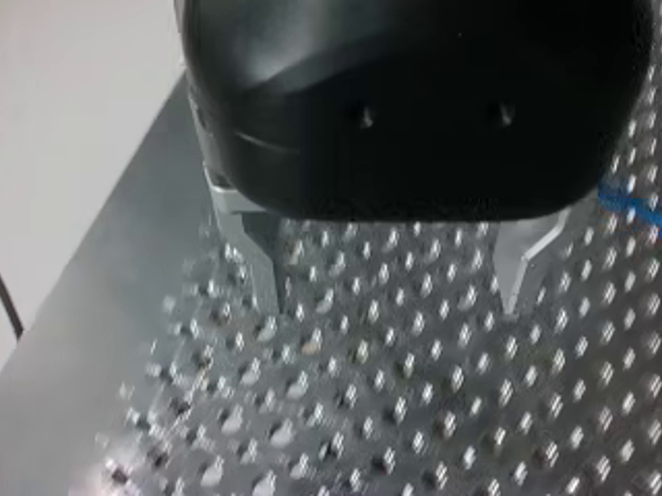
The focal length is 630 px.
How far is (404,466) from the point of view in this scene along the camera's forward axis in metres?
0.236

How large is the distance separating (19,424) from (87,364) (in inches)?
1.24

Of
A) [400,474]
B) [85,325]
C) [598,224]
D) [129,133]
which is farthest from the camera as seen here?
[129,133]

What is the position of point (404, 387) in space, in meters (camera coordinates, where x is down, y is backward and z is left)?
(0.057, -0.253, -0.030)

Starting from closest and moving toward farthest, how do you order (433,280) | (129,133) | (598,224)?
(433,280)
(598,224)
(129,133)

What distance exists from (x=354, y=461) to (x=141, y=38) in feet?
0.921

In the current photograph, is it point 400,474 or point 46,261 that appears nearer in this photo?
point 400,474

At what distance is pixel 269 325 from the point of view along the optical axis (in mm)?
266

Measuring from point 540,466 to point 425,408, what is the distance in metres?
0.049

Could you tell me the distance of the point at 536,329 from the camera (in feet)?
0.889

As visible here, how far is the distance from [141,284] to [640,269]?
22.7 centimetres

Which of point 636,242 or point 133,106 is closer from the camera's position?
point 636,242

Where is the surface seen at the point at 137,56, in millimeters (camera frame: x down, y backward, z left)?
(-110, -372, 112)

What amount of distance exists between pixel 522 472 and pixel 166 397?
0.141 metres

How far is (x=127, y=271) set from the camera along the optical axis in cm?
27.7

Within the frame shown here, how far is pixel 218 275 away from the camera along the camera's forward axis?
0.278 metres

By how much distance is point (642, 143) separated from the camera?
0.336m

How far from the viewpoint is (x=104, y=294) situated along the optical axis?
0.888 feet

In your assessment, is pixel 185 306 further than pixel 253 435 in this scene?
Yes

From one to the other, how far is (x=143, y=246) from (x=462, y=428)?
0.520 feet

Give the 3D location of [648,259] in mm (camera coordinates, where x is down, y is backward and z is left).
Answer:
(5, -295, -151)

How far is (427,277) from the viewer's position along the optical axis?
0.282 metres

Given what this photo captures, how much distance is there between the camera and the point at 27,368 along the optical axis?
0.820 ft
